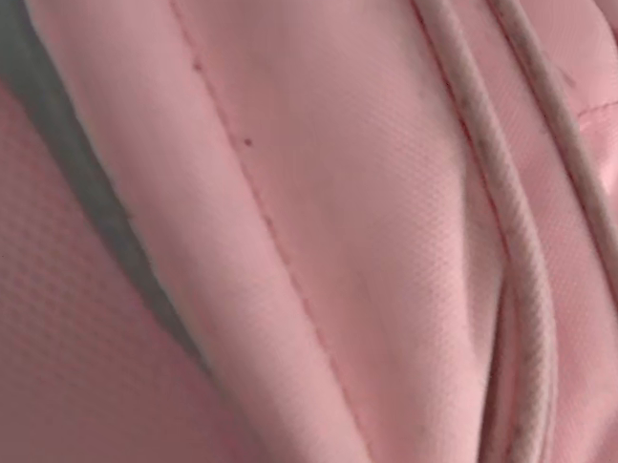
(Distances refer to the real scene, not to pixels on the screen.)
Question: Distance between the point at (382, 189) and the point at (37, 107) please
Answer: 3.8 centimetres

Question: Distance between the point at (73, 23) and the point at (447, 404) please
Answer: 5.6 centimetres

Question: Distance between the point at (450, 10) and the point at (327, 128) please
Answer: 2.2 centimetres

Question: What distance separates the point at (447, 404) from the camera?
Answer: 7.5 centimetres

